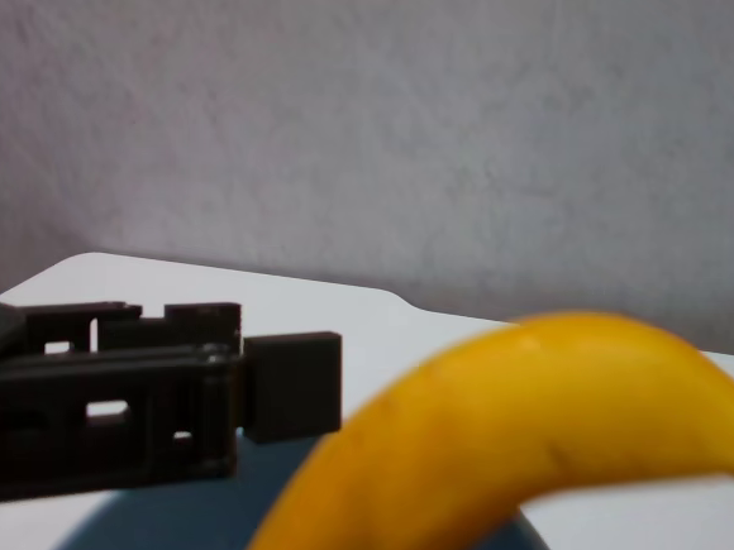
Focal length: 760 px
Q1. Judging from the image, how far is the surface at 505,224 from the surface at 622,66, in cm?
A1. around 15.1 centimeters

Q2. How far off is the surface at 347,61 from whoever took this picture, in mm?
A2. around 603 millimeters

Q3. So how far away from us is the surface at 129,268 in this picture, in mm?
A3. around 819 millimeters

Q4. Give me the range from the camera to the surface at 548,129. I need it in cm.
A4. around 54.6 centimeters

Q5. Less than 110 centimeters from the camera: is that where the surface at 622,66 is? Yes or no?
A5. yes

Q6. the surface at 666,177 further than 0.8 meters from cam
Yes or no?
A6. no

